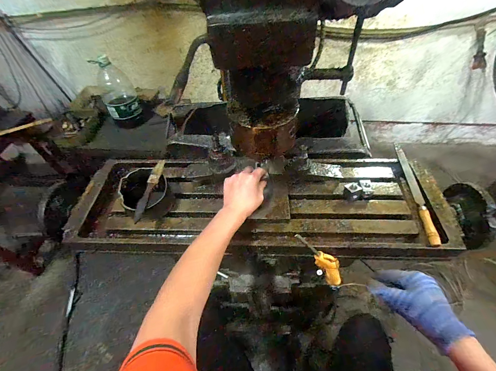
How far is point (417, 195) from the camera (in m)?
0.541
